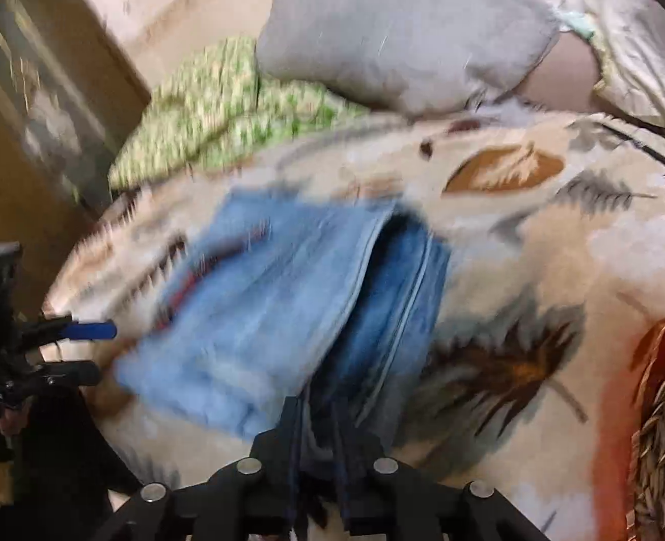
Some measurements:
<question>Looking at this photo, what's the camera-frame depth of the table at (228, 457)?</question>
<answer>not in view</answer>
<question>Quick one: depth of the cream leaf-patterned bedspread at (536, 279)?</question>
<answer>0.205 m</answer>
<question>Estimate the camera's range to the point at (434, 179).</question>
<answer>0.337 m</answer>
